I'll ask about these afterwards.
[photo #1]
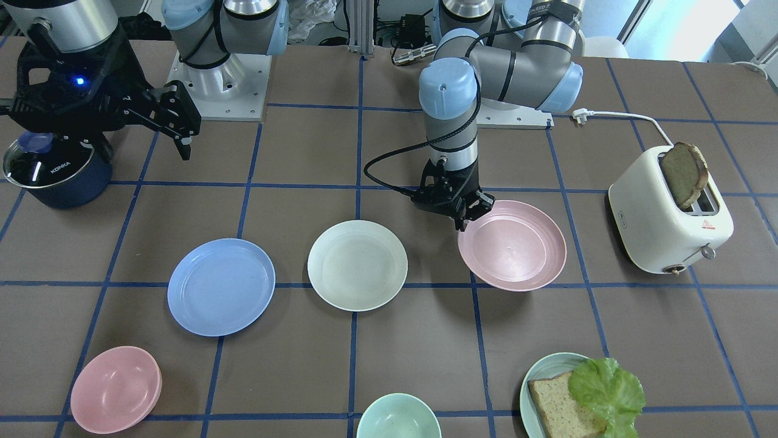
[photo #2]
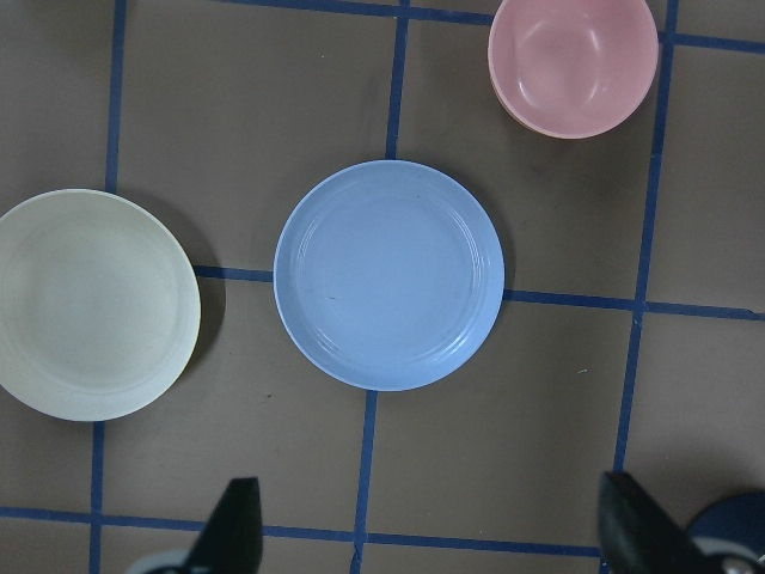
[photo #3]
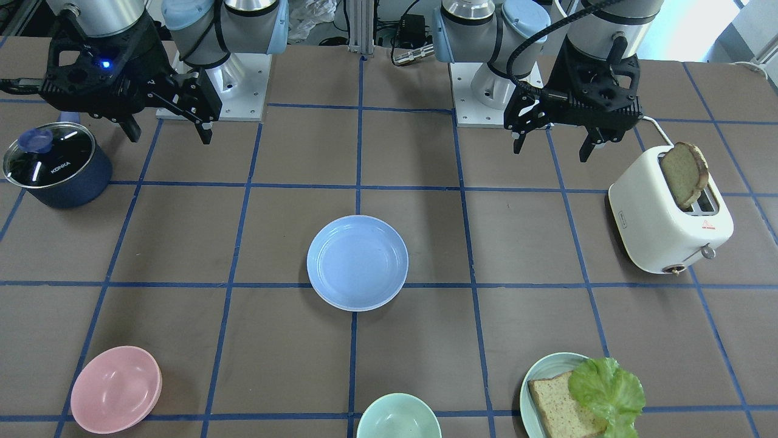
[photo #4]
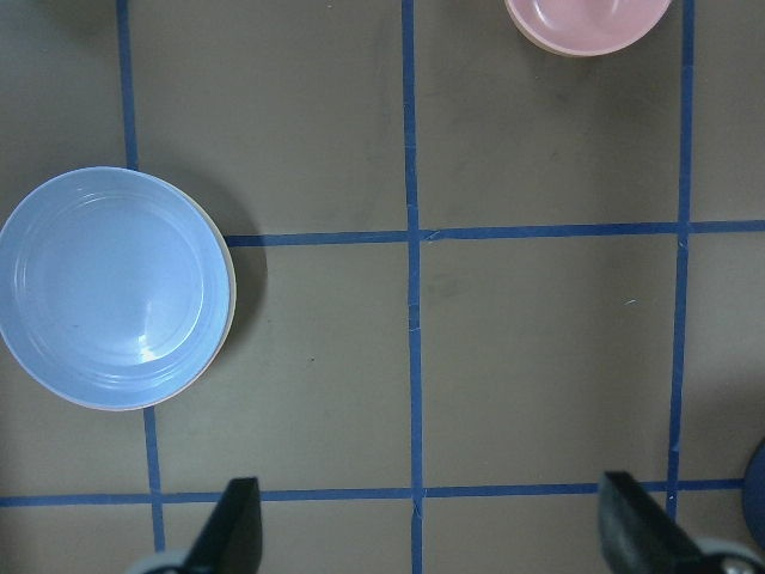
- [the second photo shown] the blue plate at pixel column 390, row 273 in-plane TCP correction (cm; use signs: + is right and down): [-0.8, -3.2]
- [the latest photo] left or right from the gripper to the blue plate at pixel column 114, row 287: left
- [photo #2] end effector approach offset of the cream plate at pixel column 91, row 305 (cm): 33.8
